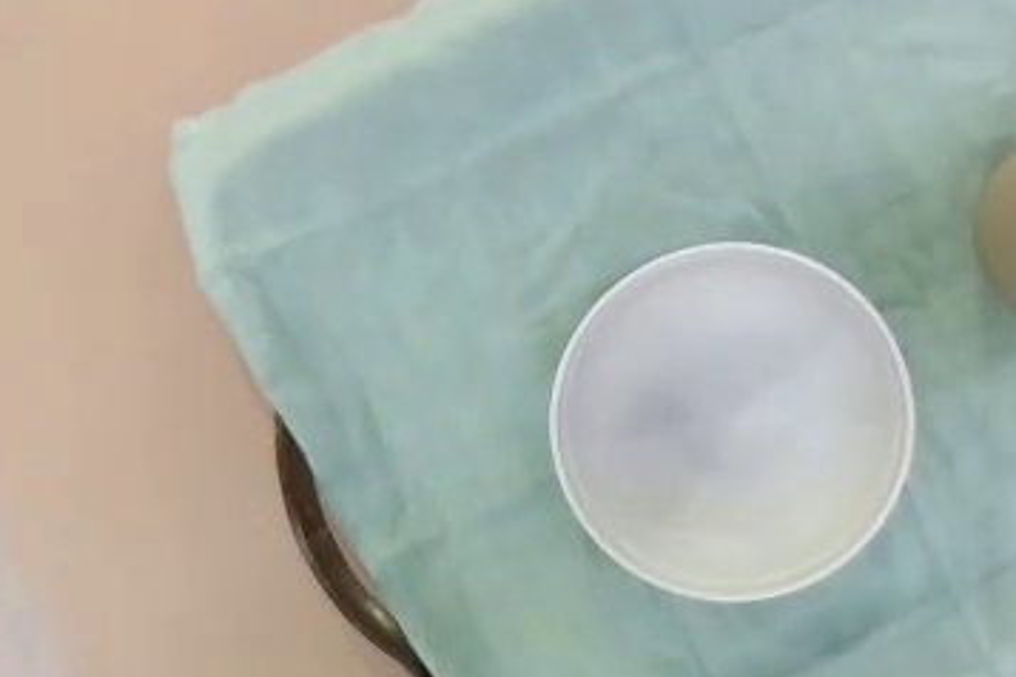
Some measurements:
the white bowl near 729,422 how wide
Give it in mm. Width-wise, the white bowl near 729,422 comes in at 124 millimeters.
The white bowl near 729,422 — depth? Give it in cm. From the viewpoint of this photo, the white bowl near 729,422 is 35.5 centimeters away.
